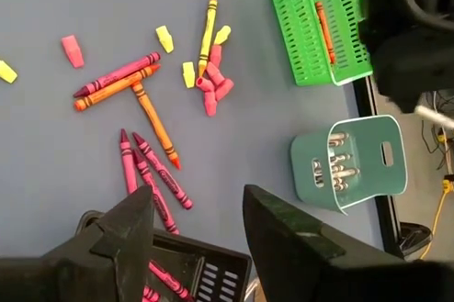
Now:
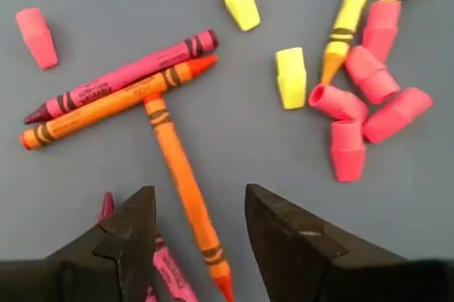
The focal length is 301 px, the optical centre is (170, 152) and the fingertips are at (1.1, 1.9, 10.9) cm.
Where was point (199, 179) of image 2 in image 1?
[161, 119]
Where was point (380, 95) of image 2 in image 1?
[219, 81]
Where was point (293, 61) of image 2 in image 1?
[189, 67]
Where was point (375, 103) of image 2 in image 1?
[217, 84]
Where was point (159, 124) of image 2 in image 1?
[142, 95]
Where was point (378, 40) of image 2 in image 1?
[215, 60]
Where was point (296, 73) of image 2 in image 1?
[190, 72]
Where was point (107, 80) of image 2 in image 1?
[116, 74]
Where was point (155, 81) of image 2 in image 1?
[138, 75]
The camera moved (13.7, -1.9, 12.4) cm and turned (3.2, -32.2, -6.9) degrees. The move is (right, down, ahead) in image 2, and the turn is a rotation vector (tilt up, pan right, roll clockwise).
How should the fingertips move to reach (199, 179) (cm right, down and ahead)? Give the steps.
Match in image 1: (161, 119)
Lens distortion: small
With the camera's turn undone = (161, 119) rotated by (-3.2, 32.2, 6.9) degrees = (350, 143)
Disparity in x = 350 - 199 = 151 px
Pixels from centre = 350 - 170 = 180 px
Depth = (focal length × move right - pixels from centre × move ahead) / disparity = (301 × 13.7 - 180 × 12.4) / 151 = (4123.7 - 2232) / 151 = 1891.7 / 151 = 12.5 cm
Right of the camera = (x - centre x) × depth / focal length = (199 - 170) × 12.5 / 301 = 1.2 cm
Down from the camera = (y - centre y) × depth / focal length = (179 - 152) × 12.5 / 301 = 1.1 cm
Offset = (right, down, depth) - fingertips = (1.2, 1.1, 12.5) - (1.1, 1.9, 10.9) = (0.1, -0.8, 1.6) cm
Would the fingertips close on that exact spot? no
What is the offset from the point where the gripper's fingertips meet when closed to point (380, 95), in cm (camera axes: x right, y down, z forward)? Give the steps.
Match in image 1: (219, 81)
Lens distortion: small
With the camera's turn undone = (219, 81) rotated by (-3.2, 32.2, 6.9) degrees = (444, 100)
Disparity in x = 444 - 380 = 64 px
Pixels from centre = 444 - 170 = 274 px
Depth = (focal length × move right - pixels from centre × move ahead) / disparity = (301 × 13.7 - 274 × 12.4) / 64 = (4123.7 - 3397.6) / 64 = 726.1 / 64 = 11.3 cm
Right of the camera = (x - centre x) × depth / focal length = (380 - 170) × 11.3 / 301 = 7.9 cm
Down from the camera = (y - centre y) × depth / focal length = (95 - 152) × 11.3 / 301 = -2.1 cm
Offset = (right, down, depth) - fingertips = (7.9, -2.1, 11.3) - (1.1, 1.9, 10.9) = (6.8, -4.0, 0.4) cm
Would the fingertips close on that exact spot? no
